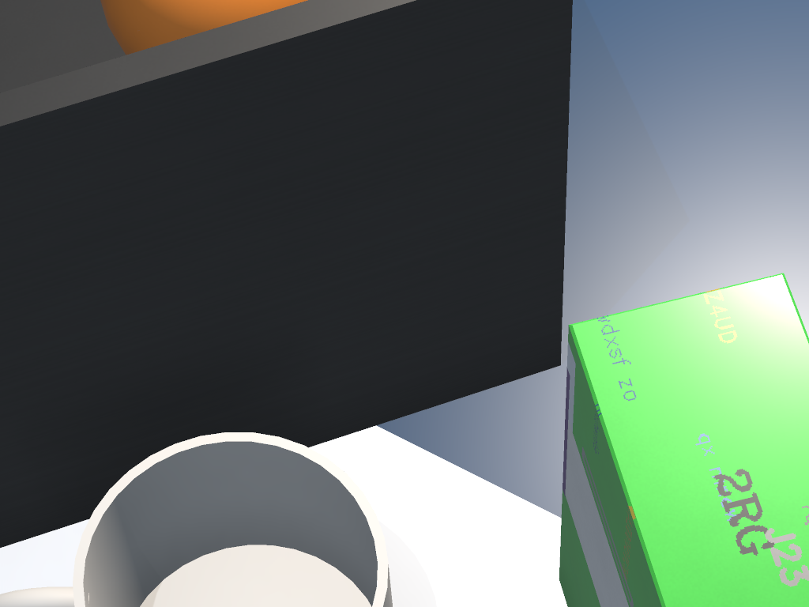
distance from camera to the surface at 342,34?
Approx. 656 millimetres.

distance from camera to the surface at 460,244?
Approx. 763 millimetres.

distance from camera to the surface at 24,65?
Approx. 915 millimetres.

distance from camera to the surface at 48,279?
Approx. 705 millimetres.

